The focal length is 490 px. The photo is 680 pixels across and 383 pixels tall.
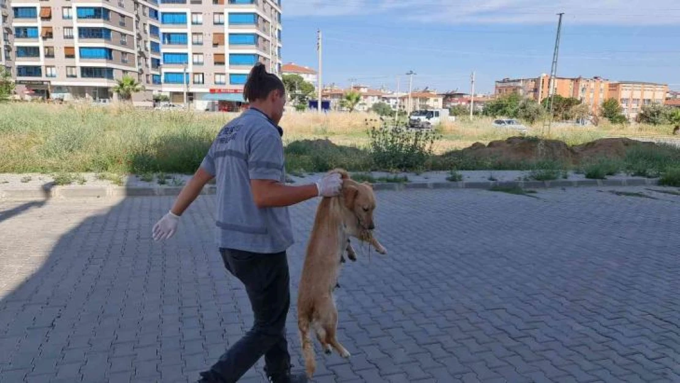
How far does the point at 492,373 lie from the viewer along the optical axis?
3512 millimetres

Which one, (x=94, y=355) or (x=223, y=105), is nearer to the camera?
(x=94, y=355)

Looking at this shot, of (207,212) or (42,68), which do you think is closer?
(207,212)

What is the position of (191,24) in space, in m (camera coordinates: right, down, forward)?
(-22.45, -25.18, 73.38)

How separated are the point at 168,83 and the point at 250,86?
79302mm

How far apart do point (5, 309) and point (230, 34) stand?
74.7 meters

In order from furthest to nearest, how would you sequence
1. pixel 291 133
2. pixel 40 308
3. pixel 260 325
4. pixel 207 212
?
1. pixel 291 133
2. pixel 207 212
3. pixel 40 308
4. pixel 260 325

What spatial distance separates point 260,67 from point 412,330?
2634mm

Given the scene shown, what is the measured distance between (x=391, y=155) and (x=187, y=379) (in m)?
10.8

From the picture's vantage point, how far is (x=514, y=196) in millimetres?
11359

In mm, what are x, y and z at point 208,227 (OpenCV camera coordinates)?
(-2077, 562, 7676)

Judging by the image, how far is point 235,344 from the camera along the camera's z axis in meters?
2.74

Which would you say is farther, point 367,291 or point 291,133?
point 291,133

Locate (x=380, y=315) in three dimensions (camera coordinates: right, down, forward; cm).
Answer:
(37, 115, 451)

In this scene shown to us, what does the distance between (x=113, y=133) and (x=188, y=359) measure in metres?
12.0

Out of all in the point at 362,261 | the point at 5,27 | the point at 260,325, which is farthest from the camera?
the point at 5,27

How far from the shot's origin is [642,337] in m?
4.17

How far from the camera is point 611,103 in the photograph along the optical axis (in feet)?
233

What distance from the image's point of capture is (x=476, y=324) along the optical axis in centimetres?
436

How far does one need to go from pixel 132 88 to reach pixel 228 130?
7168 cm

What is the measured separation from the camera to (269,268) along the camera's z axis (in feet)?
8.59

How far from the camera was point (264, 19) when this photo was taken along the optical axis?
77.2m

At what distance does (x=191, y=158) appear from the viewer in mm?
12336
